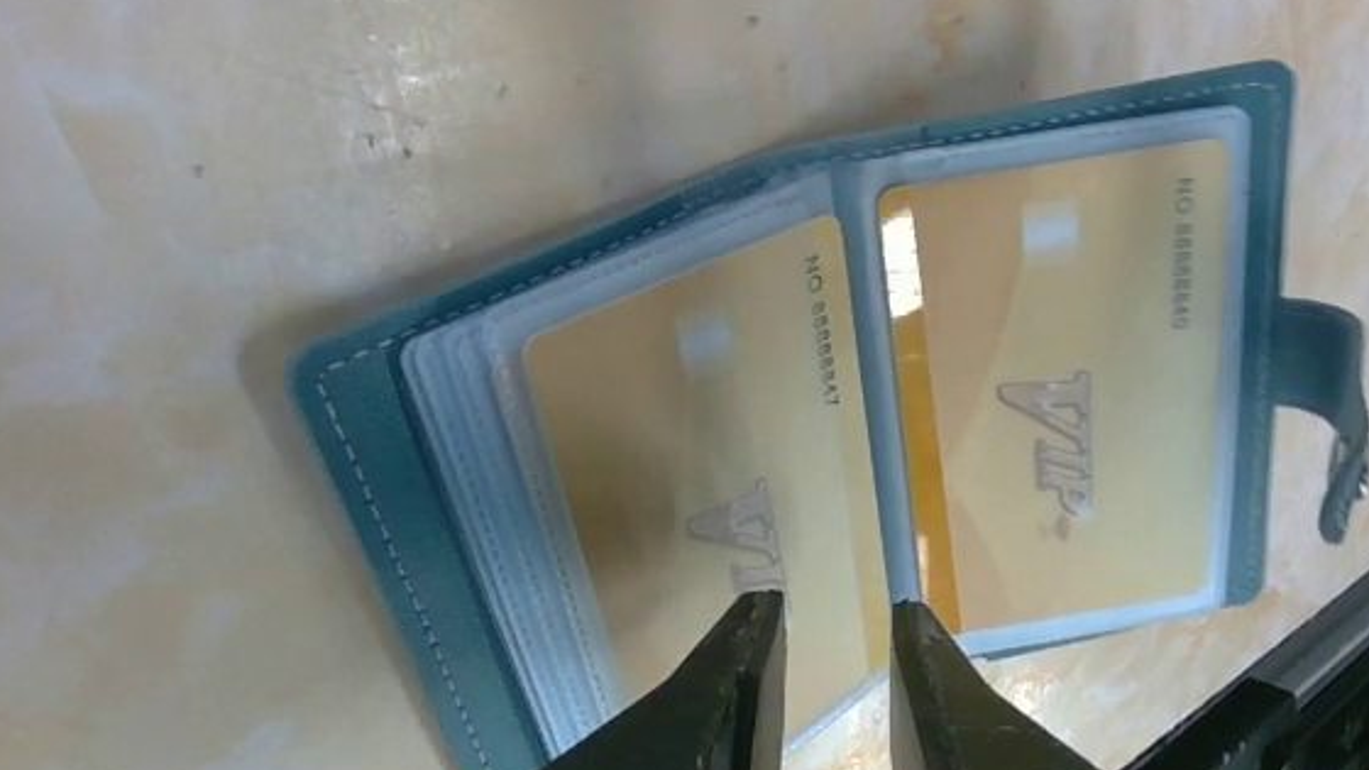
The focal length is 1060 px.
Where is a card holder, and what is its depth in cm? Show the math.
Position in the image: (900, 370)
Edge pixels: (371, 565), (1279, 298)
Size in pixels = √((1279 - 371)² + (565 - 298)²) = 946 px
Real size ≈ 14.5 cm
Depth = focal length × real size / size in pixels = 1060 × 14.5 / 946 = 16.2 cm
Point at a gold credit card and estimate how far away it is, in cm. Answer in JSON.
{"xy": [693, 382], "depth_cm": 14.9}
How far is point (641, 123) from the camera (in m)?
0.145
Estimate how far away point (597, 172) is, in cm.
14.3
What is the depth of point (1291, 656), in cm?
39.5
